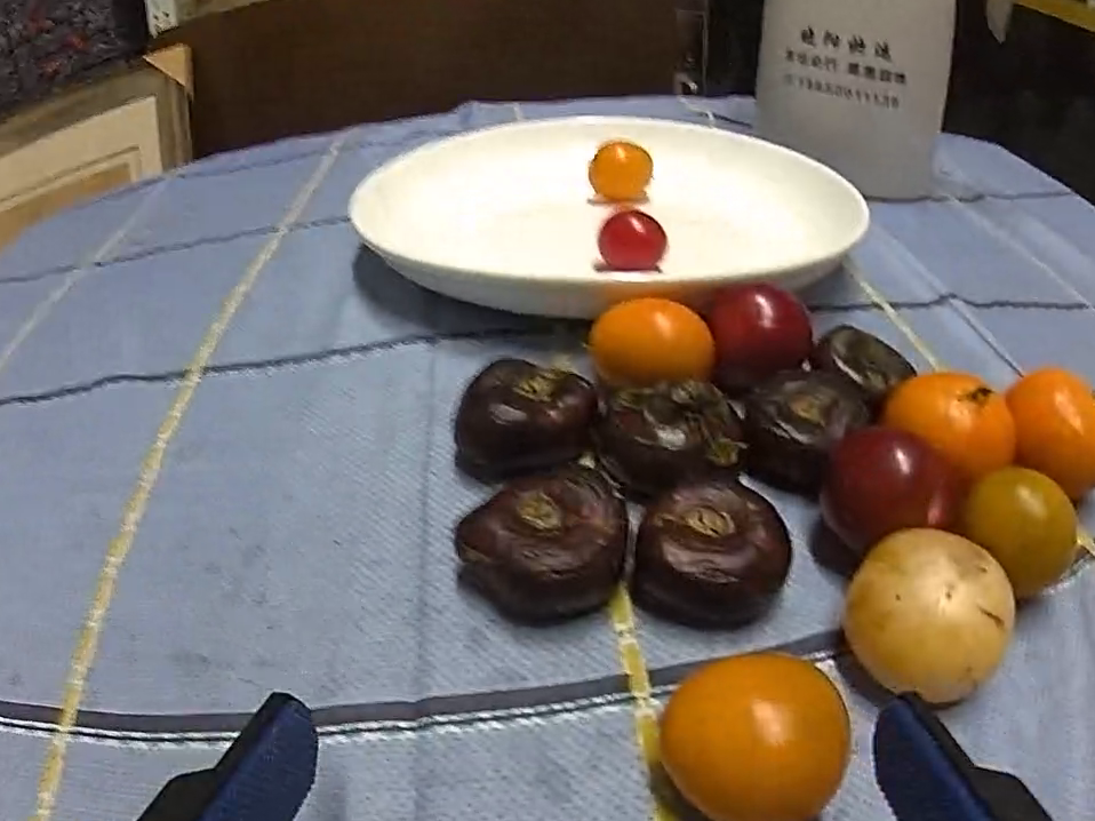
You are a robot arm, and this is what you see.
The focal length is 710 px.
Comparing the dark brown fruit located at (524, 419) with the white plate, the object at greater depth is the white plate.
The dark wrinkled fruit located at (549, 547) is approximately 4.2 centimeters in width.
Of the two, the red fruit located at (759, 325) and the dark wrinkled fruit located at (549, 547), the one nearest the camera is the dark wrinkled fruit.
